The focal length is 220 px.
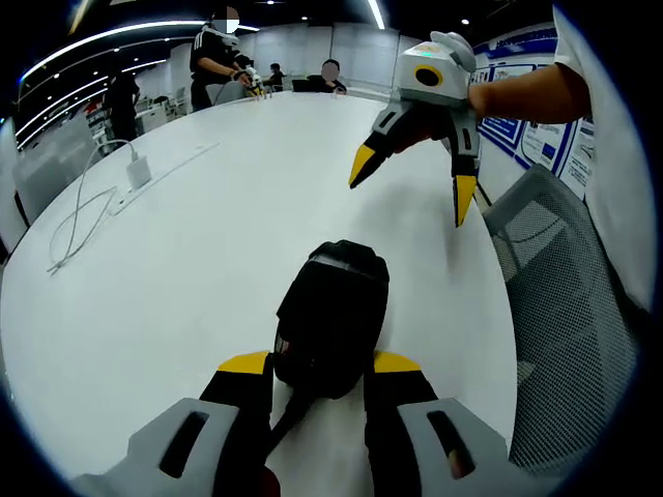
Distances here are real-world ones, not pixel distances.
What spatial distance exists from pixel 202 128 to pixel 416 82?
68.9 centimetres

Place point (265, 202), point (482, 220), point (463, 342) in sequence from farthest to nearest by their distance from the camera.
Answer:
point (482, 220) → point (265, 202) → point (463, 342)

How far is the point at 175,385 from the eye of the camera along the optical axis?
0.112 m

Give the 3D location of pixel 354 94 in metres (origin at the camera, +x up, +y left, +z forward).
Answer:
(2.263, -0.426, 2.532)

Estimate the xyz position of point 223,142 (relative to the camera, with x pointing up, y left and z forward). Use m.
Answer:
(0.267, 0.248, 0.442)

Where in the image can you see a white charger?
(138, 169)

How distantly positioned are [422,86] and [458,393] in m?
0.275

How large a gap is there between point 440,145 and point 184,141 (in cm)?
82.3

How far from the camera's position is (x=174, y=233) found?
220mm

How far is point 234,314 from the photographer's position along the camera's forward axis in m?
0.163

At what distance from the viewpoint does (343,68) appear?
3.727 m

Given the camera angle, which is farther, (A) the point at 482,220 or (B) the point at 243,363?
(A) the point at 482,220

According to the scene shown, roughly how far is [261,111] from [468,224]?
2.794ft

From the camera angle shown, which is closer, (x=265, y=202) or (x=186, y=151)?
(x=265, y=202)

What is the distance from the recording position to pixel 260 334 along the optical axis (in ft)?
0.507

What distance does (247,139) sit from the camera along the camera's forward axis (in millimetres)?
459

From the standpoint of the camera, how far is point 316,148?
0.425 metres

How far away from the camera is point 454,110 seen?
0.163 metres
